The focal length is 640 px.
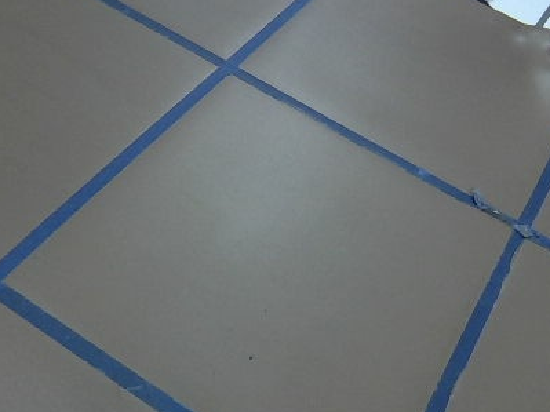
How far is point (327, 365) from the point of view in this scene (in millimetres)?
355

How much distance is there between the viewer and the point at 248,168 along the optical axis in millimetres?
435

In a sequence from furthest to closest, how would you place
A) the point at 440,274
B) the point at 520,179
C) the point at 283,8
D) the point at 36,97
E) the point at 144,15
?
the point at 283,8
the point at 144,15
the point at 520,179
the point at 36,97
the point at 440,274

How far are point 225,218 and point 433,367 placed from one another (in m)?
0.154

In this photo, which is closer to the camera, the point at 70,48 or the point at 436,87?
the point at 70,48

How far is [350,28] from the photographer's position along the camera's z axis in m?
0.551

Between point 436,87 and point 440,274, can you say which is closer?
point 440,274

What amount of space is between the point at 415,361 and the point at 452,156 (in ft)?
0.573

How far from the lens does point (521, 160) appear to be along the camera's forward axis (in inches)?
19.15

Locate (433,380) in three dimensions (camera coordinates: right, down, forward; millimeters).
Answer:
(90, 99, 360)

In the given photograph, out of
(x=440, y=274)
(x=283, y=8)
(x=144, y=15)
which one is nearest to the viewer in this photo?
(x=440, y=274)

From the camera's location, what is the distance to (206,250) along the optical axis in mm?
388

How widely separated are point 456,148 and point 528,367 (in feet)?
0.571

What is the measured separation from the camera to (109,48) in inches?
19.01

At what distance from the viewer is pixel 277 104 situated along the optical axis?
1.568 ft

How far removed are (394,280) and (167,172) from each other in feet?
0.531

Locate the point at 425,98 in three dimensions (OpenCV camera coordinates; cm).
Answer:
(11.8, -8.5, 51.1)

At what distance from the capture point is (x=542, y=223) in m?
0.450

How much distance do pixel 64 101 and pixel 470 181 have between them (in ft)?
0.959

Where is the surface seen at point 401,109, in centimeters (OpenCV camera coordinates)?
(9.8, -7.4, 49.8)

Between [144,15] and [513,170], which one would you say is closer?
[513,170]

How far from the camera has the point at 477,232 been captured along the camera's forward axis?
1.428ft
